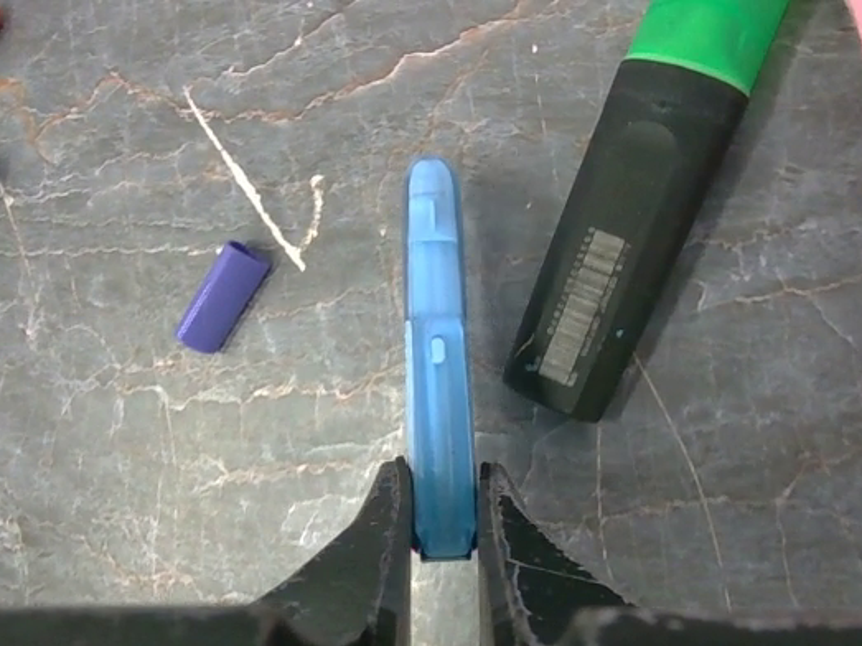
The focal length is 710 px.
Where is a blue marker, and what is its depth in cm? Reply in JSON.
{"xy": [434, 279], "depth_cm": 14.3}
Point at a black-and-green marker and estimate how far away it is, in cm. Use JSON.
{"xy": [691, 65], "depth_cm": 13.9}
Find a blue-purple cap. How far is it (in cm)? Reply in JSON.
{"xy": [236, 276], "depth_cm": 18.8}
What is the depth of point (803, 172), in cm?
14.6
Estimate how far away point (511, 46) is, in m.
0.170
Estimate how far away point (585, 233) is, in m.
0.148
